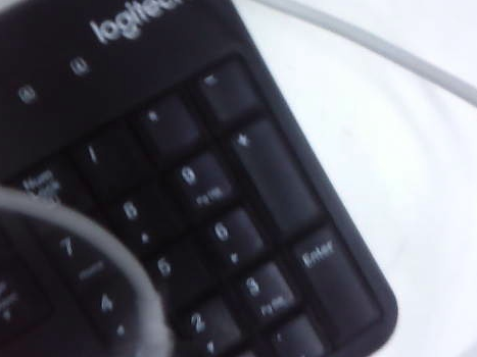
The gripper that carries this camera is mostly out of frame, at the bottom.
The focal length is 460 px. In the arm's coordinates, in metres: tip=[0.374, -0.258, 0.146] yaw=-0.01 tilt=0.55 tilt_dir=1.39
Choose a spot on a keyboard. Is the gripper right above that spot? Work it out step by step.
Keyboard: pixel (118, 98)
Spot straight below the gripper: (152, 303)
Offset right in the picture ≈ -0.011 m
Offset up in the picture ≈ 0.057 m
Picture right, in the arm's axes = (cos(yaw), sin(yaw)) = (cos(-0.01), sin(-0.01)) = (1.000, -0.010)
Picture up, in the arm's axes = (-sin(yaw), cos(yaw)) = (0.010, 1.000)
Move = offset right · picture right + offset up · picture up = -0.011 · (1.000, -0.010) + 0.057 · (0.010, 1.000) = (-0.010, 0.057) m
New position = tip + move = (0.374, -0.258) + (-0.010, 0.057) = (0.364, -0.201) m
Distance to move = √((-0.010)² + 0.057²) = 0.058 m
Lined up (within 0.02 m)? 0.058 ≥ 0.02, so no
